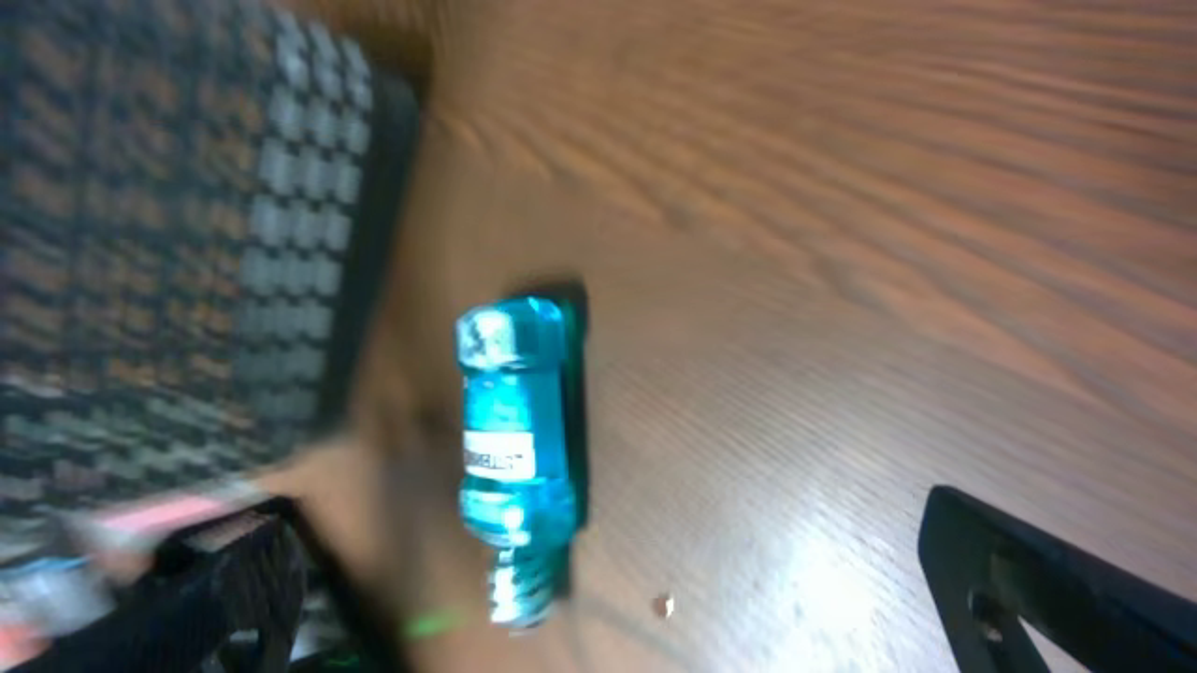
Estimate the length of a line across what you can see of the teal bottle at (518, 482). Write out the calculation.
Real size ~ 17.6 cm
Edge pixels: (516, 298), (520, 627)
Size in pixels = sqrt((520 - 516)**2 + (627 - 298)**2) = 329 px
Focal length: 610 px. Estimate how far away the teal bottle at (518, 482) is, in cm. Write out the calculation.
Distance from the camera = focal length * real size / size in pixels = 610 * 17.6 / 329 = 32.6 cm
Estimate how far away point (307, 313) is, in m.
0.442
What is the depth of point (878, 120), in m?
0.230
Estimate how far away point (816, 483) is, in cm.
24.4
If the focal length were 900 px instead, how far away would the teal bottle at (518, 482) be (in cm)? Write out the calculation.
Distance from the camera = focal length * real size / size in pixels = 900 * 17.6 / 329 = 48.1 cm
